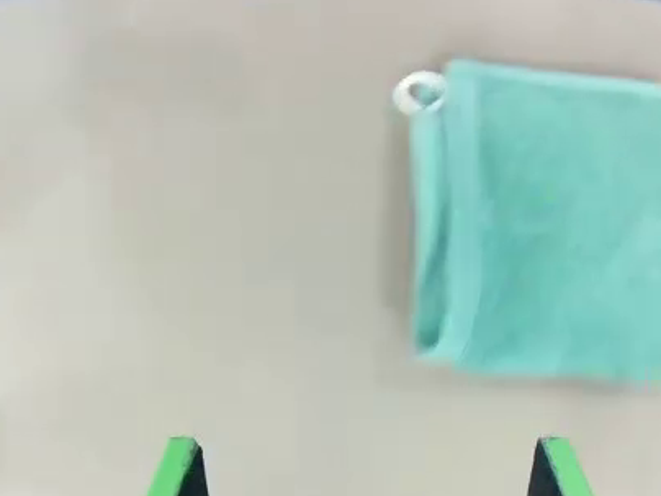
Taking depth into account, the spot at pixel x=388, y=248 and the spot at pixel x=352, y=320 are 5.2cm apart.
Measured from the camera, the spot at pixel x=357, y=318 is 38.0cm away.
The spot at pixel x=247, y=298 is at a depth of 38.8cm.
